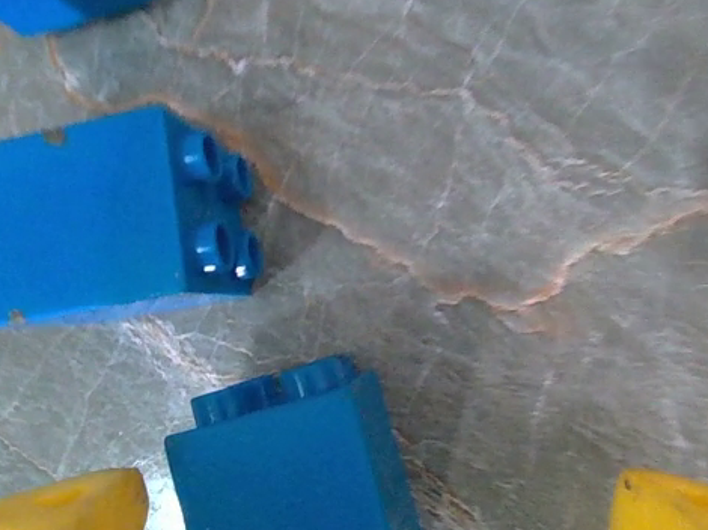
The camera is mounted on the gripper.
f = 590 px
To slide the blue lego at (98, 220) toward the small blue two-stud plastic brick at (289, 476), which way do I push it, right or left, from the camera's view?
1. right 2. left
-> 1
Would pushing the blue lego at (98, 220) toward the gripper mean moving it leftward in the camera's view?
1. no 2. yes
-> 1
